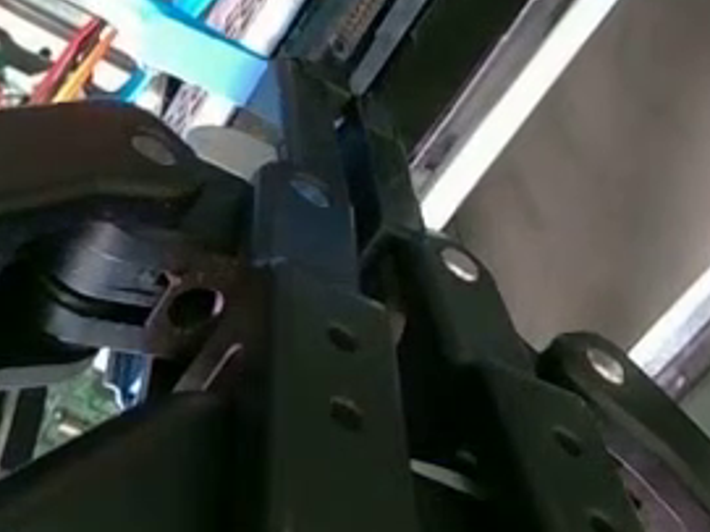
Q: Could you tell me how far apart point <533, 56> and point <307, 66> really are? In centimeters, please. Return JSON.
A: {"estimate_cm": 3.5}
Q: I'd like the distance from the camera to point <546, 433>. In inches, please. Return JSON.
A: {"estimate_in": 3.8}
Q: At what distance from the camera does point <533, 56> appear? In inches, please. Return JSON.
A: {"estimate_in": 6.4}
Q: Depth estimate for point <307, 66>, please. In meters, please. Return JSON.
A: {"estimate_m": 0.155}
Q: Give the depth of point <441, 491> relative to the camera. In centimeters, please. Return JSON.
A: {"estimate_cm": 9.6}
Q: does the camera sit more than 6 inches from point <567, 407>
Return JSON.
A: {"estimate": false}
